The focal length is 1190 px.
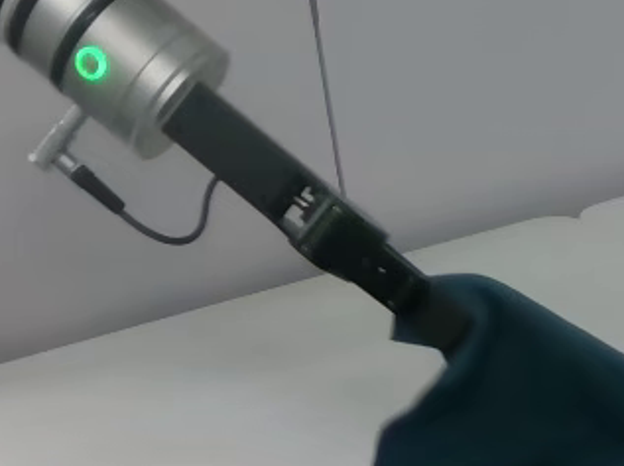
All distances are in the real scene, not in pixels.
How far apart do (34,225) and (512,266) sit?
1.058ft

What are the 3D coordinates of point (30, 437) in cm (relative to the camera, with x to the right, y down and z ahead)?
(-16.5, 12.0, 69.5)

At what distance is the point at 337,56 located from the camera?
817mm

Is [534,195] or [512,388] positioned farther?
[534,195]

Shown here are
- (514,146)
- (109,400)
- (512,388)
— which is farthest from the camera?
(514,146)

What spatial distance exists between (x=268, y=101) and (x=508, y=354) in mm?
329

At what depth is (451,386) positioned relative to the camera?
542 millimetres

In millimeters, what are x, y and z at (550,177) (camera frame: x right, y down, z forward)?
(180, -42, 903)

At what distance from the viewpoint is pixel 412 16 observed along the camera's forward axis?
32.47 inches

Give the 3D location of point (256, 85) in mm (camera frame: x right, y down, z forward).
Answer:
(-37, -99, 805)

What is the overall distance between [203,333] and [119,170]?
0.122 m

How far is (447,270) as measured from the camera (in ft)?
2.726

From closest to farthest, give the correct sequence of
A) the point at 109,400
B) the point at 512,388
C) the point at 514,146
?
1. the point at 512,388
2. the point at 109,400
3. the point at 514,146

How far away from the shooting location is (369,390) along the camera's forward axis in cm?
67.5

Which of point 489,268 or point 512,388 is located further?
point 489,268

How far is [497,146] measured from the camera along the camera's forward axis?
0.880 m

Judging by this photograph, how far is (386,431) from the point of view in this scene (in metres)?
0.554

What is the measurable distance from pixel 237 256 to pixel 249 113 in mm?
105

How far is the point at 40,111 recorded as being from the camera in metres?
0.763

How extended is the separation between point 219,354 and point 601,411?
0.285m

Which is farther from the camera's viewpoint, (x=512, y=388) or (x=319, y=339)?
(x=319, y=339)

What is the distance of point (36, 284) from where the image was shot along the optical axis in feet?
2.625

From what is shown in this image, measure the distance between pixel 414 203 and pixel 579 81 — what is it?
151 millimetres
